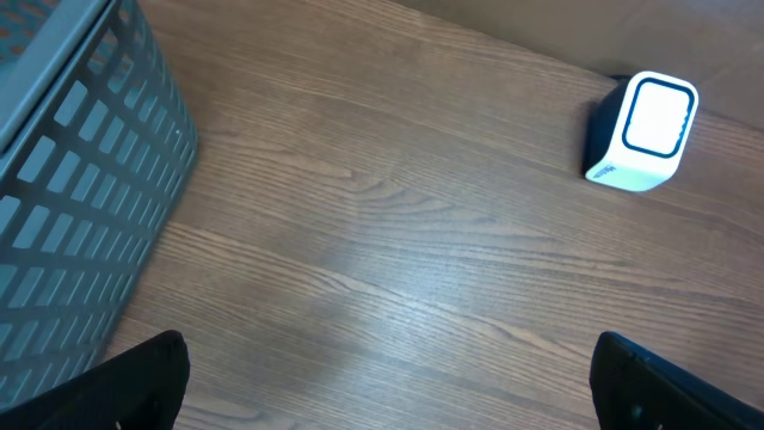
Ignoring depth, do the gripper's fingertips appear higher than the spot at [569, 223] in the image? No.
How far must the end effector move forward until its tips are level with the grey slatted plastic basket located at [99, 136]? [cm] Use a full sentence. The remaining forward travel before the fingers are even with the grey slatted plastic basket is 18 cm.
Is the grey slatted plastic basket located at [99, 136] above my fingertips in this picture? Yes.
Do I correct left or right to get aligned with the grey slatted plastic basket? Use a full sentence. Compared with the jaws, the grey slatted plastic basket is off to the left.
